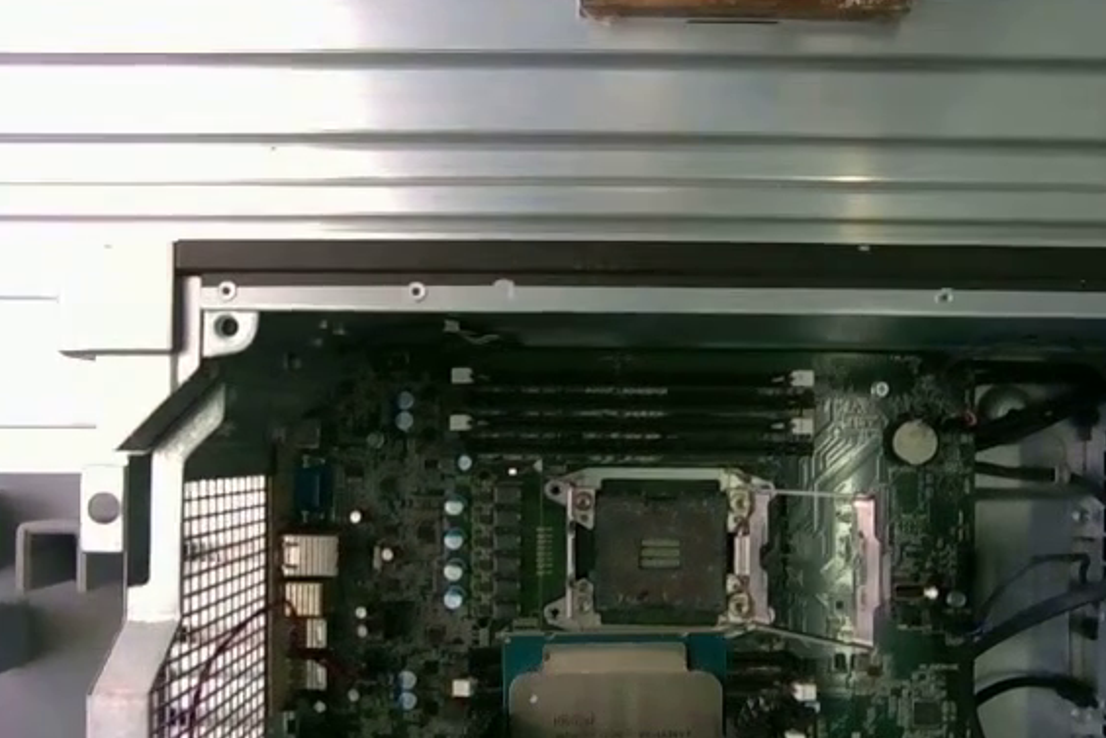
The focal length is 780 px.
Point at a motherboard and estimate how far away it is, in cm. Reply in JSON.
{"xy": [492, 496], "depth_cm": 35.0}
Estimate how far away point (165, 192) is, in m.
0.372
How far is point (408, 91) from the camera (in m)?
0.371
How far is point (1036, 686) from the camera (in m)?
0.351
